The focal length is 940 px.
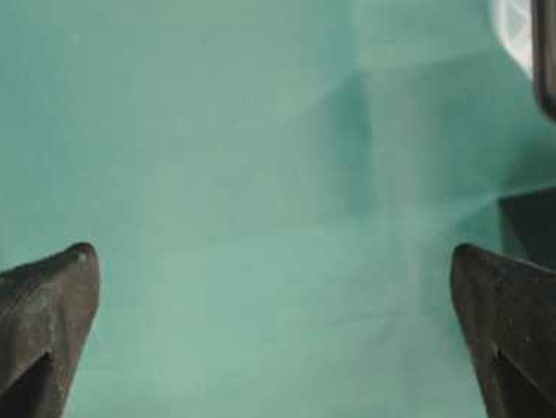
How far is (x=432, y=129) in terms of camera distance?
1.320ft

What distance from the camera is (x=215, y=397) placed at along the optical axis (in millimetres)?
459

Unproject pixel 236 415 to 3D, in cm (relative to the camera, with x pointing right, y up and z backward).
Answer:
(-2.1, -10.2, -46.5)

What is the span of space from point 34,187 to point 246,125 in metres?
0.094

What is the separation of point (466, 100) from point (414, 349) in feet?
0.413

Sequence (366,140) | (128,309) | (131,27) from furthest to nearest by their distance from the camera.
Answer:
1. (128,309)
2. (366,140)
3. (131,27)

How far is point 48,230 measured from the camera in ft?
1.349

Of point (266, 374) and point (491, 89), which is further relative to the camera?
point (266, 374)

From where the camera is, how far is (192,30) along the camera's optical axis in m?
0.375

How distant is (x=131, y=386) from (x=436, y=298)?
152 millimetres

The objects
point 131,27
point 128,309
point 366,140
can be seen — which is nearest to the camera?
point 131,27

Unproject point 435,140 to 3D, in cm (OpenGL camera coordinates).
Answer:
(6.7, 2.9, -40.5)

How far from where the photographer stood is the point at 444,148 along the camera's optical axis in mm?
407

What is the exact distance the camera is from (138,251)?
418mm

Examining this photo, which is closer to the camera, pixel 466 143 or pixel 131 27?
pixel 131 27

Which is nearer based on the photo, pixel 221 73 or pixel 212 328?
pixel 221 73

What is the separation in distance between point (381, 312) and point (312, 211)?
64 mm

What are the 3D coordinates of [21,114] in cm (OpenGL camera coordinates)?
(-10.5, 3.9, -38.6)

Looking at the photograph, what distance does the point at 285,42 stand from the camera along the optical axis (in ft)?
1.246

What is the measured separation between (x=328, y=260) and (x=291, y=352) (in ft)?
0.173

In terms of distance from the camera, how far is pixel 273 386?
1.500 feet

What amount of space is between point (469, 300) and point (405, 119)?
25.7 centimetres

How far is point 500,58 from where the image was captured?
15.40 inches
